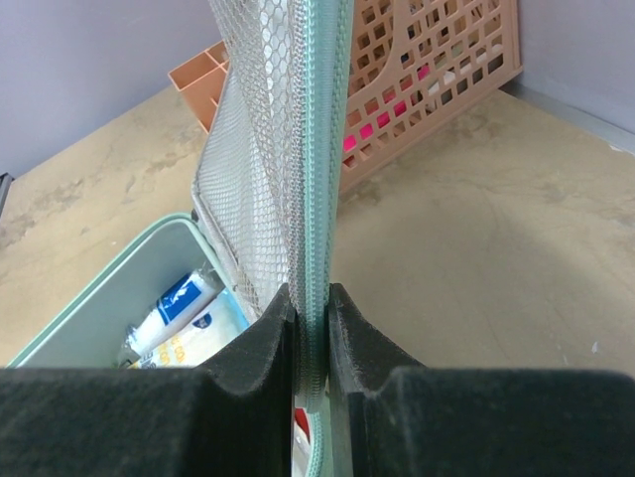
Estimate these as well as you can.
Q: The surface at <180, 336> and the surface at <37, 181>: distance? Reply in plain English.
A: Approximately 63.3 cm.
Q: The surface at <0, 265> and the surface at <428, 305>: distance? Reply in plain English.
A: Approximately 63.0 cm.
Q: The surface at <498, 258> and the surface at <326, 151>: distance? Reply in plain English.
A: Approximately 26.9 cm.
Q: Which one is farther, camera-wise: the surface at <37, 181> or the surface at <0, 265>? Reply in plain English.
A: The surface at <37, 181> is more distant.
Q: Figure out whether the surface at <326, 151> or the surface at <180, 336> is nearer the camera. Reply in plain English.
A: Looks like the surface at <326, 151>.
